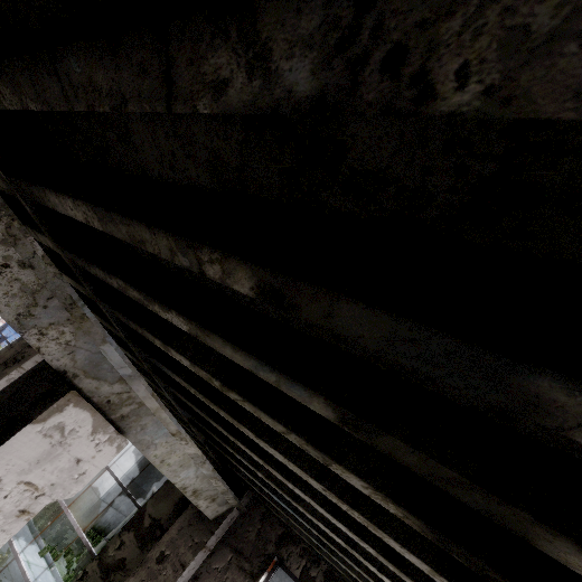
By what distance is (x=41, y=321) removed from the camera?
90.6 inches

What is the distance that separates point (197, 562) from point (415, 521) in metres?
4.28

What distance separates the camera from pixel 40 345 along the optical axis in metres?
2.37

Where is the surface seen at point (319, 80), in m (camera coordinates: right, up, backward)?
(0.04, 0.30, -0.52)

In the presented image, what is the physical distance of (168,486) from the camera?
5.31 m

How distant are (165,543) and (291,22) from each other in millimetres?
5655

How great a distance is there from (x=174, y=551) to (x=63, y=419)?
3055 millimetres

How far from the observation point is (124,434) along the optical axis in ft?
10.3

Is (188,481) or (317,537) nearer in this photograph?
(317,537)

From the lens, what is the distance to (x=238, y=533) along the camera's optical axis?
15.3 feet

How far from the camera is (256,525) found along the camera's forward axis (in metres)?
4.69

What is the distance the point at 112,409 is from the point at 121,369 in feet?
1.42

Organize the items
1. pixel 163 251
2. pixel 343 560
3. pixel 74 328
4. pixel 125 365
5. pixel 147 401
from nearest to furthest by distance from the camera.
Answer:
pixel 163 251 < pixel 74 328 < pixel 125 365 < pixel 147 401 < pixel 343 560

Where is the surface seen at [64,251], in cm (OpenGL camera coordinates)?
(-165, 28, -258)

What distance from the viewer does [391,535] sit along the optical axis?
1737 millimetres

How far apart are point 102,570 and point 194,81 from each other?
20.2 ft

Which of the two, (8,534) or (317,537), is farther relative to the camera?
(317,537)

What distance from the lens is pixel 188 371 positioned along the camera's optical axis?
2765mm

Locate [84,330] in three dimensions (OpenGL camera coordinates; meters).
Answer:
(-1.44, -0.28, -2.47)

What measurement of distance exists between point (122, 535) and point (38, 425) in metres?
3.61

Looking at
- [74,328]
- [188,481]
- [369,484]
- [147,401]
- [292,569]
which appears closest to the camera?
[369,484]

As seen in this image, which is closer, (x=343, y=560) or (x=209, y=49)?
(x=209, y=49)

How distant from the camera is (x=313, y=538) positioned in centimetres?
357
